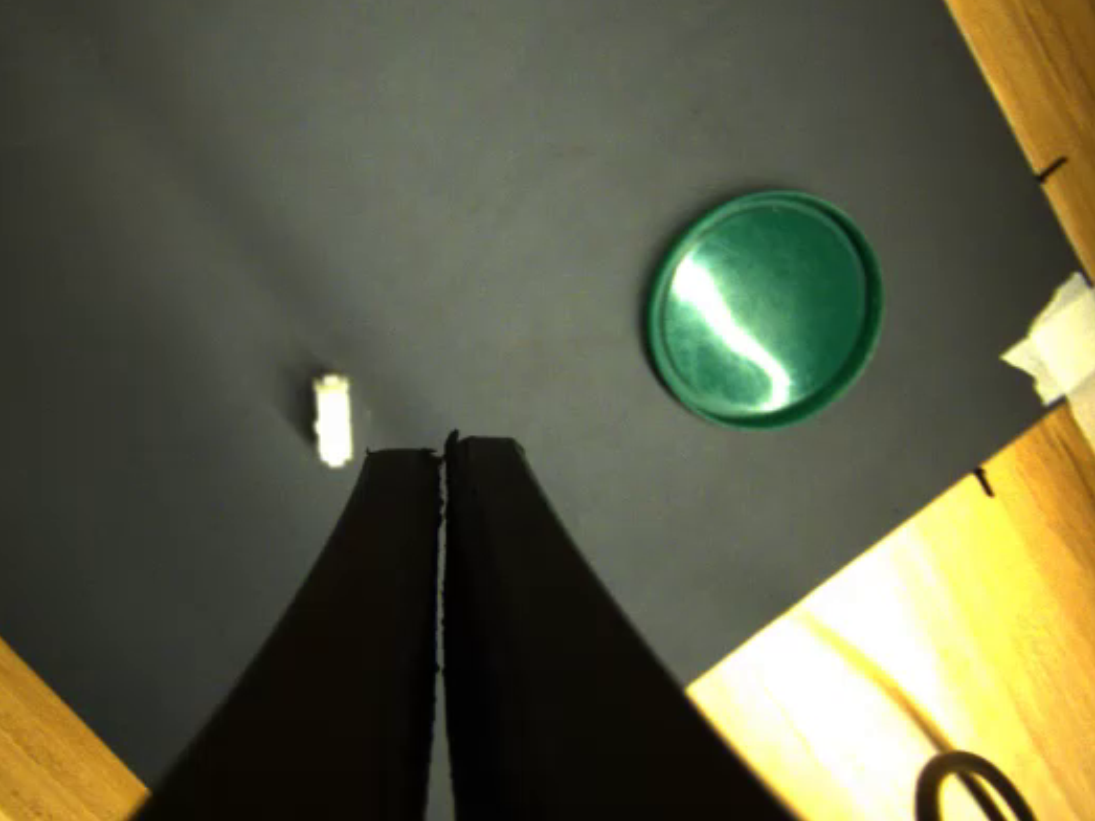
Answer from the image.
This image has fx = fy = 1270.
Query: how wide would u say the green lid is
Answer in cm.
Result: ~7.2 cm.
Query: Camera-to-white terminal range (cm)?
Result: ~36.5 cm.
